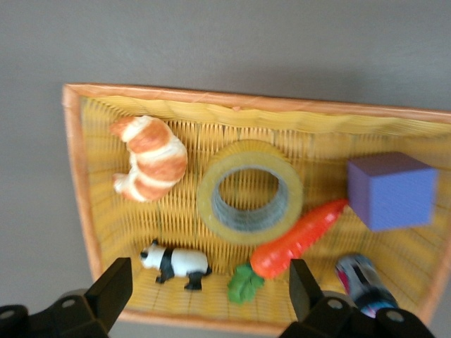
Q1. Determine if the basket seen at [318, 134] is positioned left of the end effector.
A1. No.

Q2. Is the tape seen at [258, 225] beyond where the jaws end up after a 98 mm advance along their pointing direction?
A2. Yes.

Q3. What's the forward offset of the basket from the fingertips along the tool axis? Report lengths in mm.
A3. Around 156 mm.

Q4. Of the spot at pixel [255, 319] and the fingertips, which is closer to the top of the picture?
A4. The fingertips.

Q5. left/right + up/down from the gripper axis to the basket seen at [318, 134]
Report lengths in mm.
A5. Right: 114 mm, up: 92 mm.

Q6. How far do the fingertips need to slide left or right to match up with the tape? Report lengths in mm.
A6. Right: 46 mm.

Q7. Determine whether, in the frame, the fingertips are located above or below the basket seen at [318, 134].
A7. Below.

